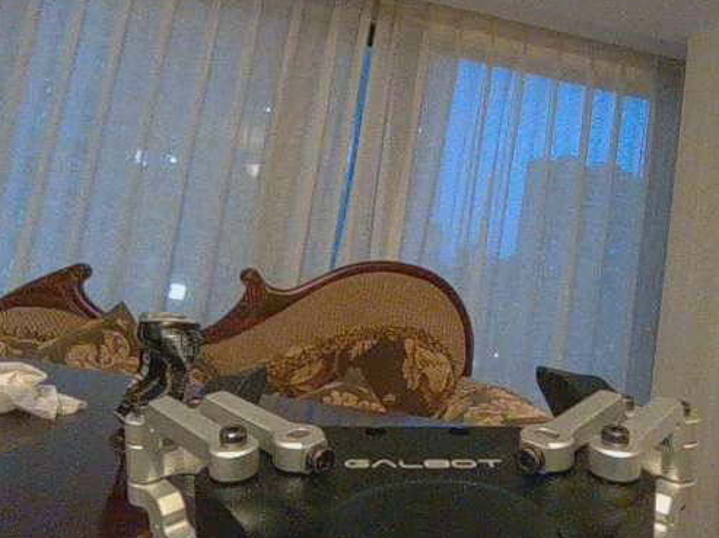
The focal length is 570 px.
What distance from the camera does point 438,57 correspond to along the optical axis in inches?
109.37

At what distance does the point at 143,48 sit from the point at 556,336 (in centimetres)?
237.2

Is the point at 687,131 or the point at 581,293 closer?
the point at 687,131

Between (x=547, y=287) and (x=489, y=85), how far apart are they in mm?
1051

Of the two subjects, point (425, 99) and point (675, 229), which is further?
point (425, 99)

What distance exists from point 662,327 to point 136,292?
2258 mm

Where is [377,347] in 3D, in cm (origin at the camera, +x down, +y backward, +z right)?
(24.0, -176.4, 5.5)

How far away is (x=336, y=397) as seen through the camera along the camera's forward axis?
1.625 meters

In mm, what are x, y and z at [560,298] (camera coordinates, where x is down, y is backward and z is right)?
(142, -2777, 989)

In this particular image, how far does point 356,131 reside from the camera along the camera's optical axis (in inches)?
106.75

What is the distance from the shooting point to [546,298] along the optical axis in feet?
9.096

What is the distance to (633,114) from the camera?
286.0 cm

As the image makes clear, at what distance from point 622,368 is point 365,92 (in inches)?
72.02

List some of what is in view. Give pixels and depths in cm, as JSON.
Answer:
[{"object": "wrapper", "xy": [165, 356], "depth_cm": 48.9}]

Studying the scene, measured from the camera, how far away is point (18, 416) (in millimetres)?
493

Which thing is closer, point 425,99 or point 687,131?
point 687,131

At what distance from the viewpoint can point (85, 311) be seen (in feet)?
6.312

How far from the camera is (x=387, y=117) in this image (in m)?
2.741
